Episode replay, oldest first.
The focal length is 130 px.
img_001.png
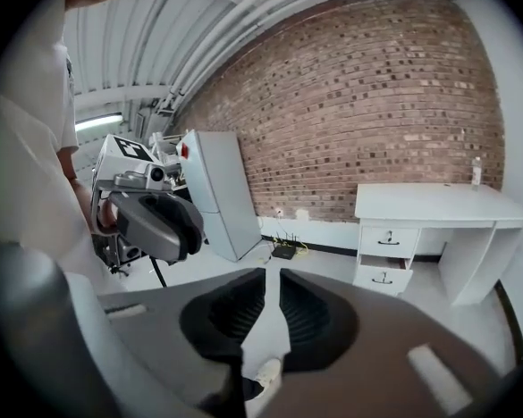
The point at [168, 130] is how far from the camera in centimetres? 277 centimeters.
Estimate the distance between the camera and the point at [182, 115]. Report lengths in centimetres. 221 centimeters.
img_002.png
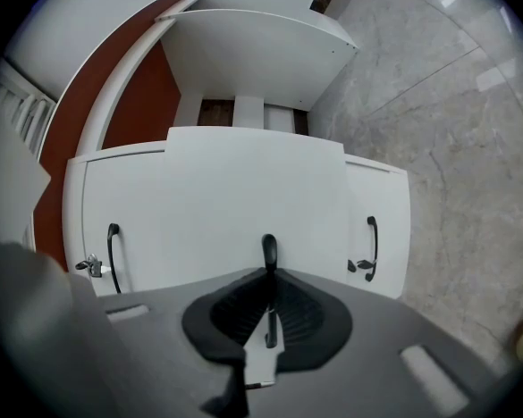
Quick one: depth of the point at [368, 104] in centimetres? 30 centimeters.
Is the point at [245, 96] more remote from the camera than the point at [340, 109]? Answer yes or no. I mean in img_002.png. Yes.
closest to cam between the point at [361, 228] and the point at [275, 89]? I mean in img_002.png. The point at [361, 228].
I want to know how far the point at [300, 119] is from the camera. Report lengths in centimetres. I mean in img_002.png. 72 centimeters.
